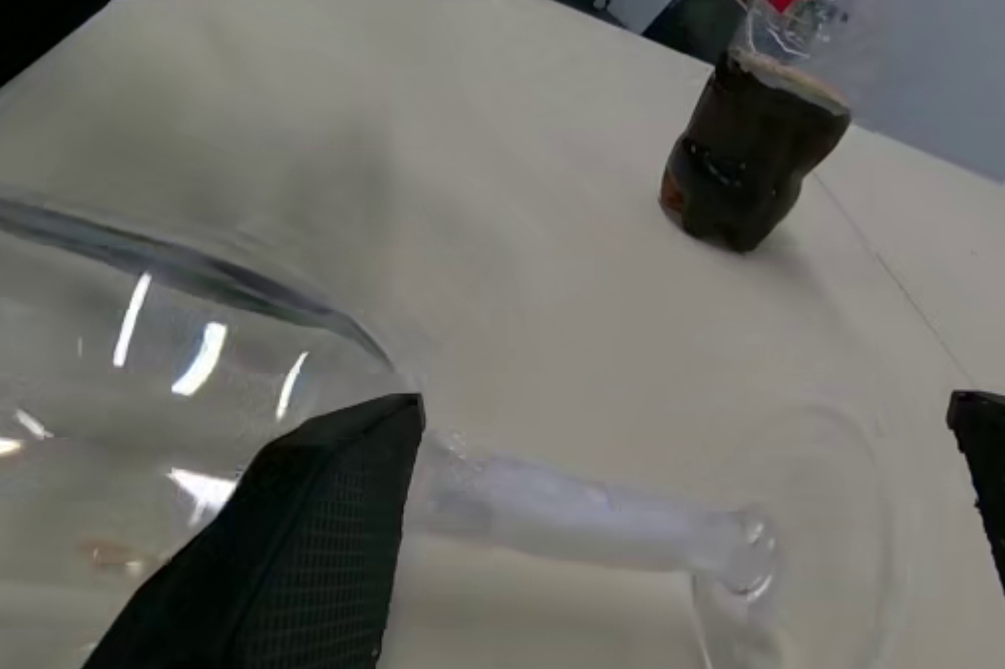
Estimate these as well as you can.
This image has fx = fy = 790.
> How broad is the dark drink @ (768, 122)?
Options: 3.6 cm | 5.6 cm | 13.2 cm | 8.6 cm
5.6 cm
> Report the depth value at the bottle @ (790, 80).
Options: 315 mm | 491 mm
315 mm
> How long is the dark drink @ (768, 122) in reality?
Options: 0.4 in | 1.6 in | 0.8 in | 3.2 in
3.2 in
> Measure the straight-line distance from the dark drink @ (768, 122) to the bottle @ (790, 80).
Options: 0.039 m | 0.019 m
0.019 m
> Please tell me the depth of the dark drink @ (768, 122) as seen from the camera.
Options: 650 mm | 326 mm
326 mm
